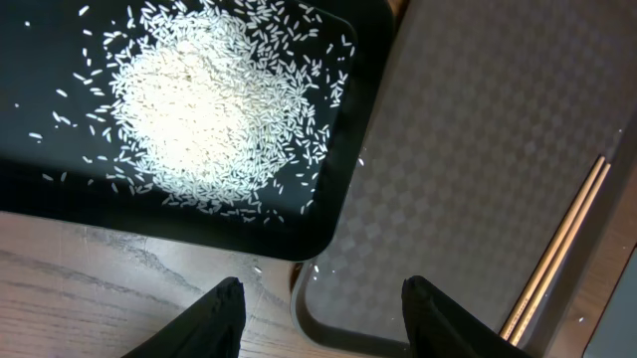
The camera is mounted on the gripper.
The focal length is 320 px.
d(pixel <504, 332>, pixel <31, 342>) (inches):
16
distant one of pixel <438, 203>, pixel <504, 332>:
pixel <504, 332>
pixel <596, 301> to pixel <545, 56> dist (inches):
12
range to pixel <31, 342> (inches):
9
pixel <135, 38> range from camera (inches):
8
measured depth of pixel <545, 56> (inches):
12
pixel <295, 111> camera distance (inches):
9
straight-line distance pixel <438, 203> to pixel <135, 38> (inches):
10
